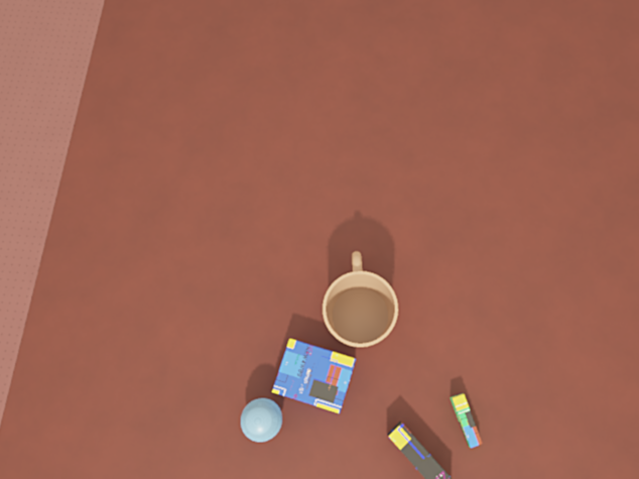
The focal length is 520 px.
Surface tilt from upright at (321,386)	90 deg
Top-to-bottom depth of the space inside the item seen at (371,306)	6.0 centimetres
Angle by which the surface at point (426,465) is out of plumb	90 deg
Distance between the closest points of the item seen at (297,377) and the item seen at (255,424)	0.9 centimetres
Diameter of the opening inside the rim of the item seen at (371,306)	7.2 centimetres
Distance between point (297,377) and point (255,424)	6.2 centimetres
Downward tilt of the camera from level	74 deg
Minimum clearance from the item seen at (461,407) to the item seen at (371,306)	9.7 centimetres
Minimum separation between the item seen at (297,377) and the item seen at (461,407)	11.1 centimetres
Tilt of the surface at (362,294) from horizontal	0 deg
